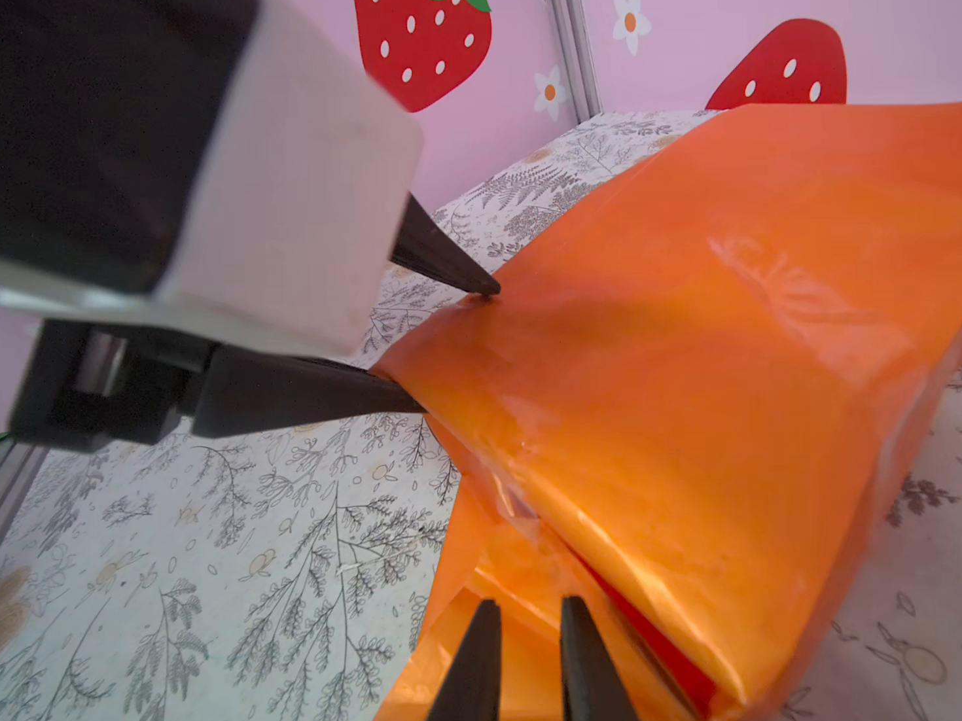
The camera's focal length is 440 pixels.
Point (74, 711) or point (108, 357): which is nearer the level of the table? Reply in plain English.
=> Point (74, 711) is lower.
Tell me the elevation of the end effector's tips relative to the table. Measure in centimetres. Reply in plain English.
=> I'd estimate 5.9 cm.
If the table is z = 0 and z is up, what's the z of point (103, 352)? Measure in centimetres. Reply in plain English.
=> It's 12.9 cm up.
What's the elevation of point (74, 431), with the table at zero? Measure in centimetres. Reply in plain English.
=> It's 12.0 cm up.
